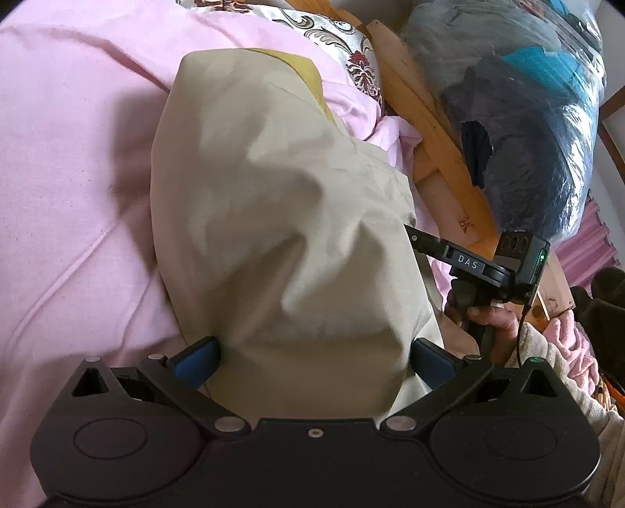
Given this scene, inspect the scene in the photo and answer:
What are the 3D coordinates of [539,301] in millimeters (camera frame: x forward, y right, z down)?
(407, 394, 56)

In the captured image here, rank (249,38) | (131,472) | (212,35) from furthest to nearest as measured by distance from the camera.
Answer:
(249,38)
(212,35)
(131,472)

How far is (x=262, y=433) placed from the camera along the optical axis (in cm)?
5.7

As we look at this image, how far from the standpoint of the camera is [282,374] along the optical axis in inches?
4.47

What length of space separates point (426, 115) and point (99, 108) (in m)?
0.484

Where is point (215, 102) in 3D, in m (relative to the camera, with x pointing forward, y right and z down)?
(0.111, -0.045, -0.075)

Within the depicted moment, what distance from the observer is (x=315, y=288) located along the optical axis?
10.9 centimetres

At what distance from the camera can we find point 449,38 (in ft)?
1.040

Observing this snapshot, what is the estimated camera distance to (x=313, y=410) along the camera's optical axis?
0.111 meters

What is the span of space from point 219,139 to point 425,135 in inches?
17.33

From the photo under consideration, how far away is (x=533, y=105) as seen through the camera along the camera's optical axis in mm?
270

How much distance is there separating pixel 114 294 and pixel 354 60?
1.325 ft

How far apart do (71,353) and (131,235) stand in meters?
0.070

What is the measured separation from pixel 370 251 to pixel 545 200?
35.8 cm

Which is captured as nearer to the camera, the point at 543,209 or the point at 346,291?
the point at 346,291

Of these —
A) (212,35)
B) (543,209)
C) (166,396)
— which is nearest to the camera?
(166,396)

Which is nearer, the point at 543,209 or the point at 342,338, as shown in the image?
the point at 342,338

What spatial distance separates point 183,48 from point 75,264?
189 mm

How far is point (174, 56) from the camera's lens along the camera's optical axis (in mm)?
157

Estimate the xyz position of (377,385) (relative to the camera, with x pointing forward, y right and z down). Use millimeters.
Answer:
(109, 24, 46)

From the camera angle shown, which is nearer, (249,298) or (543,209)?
(249,298)

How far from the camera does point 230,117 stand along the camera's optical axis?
0.112m

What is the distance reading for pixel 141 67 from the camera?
0.442 ft
